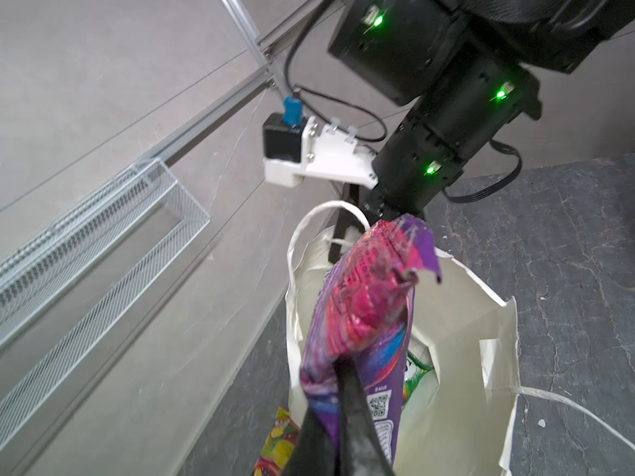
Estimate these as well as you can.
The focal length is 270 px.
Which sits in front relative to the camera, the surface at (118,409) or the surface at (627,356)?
The surface at (627,356).
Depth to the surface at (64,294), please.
47.8cm.
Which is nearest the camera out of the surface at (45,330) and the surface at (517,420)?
The surface at (517,420).
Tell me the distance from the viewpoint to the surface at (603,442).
27.2cm.
